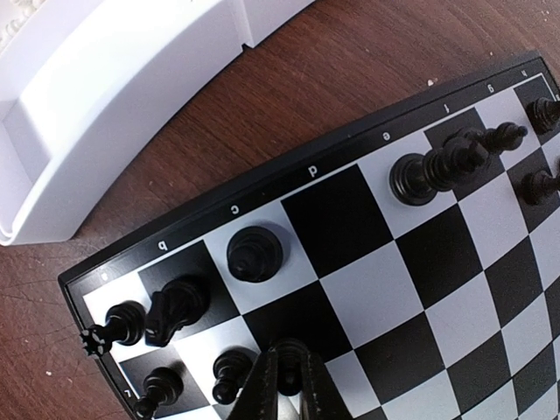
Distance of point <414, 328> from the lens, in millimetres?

around 102 millimetres

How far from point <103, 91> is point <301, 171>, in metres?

around 0.110 metres

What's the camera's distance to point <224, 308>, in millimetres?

around 104 millimetres

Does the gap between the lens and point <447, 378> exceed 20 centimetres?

no

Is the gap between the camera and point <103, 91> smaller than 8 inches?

yes

